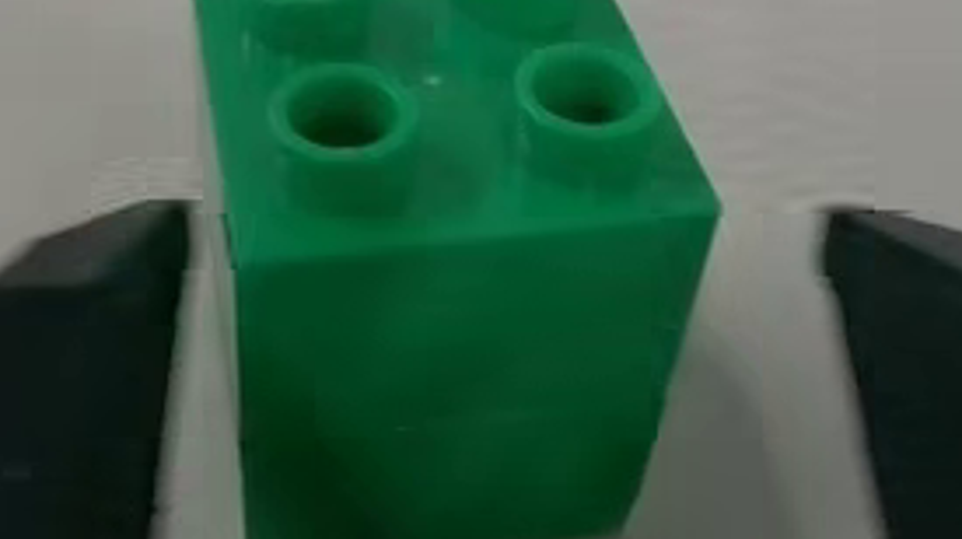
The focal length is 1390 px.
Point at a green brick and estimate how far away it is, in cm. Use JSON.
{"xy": [470, 201], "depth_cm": 9.6}
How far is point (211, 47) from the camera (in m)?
0.110
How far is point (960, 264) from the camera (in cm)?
8.9
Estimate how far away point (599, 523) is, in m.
0.121
